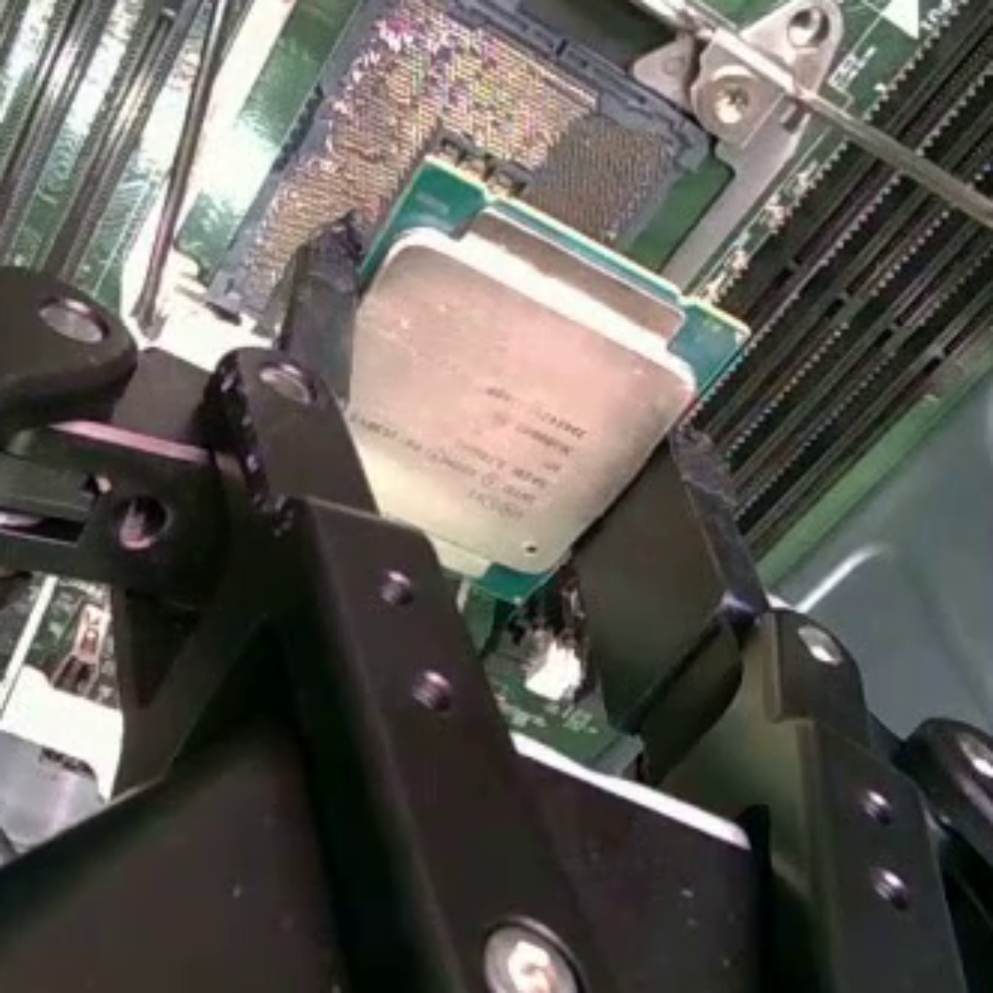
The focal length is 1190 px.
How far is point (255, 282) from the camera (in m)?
0.178
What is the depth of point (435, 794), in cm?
7.1
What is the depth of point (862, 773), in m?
0.099
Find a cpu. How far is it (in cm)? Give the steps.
Location: (536, 363)
Opposite edges: (360, 302), (639, 470)
Apparent span = sqrt((639 - 360)^2 + (470 - 302)^2) = 326 px
Actual span ≈ 4.2 cm
Distance from the camera = focal length * actual span / apparent span = 1190 * 4.2 / 326 = 15.3 cm
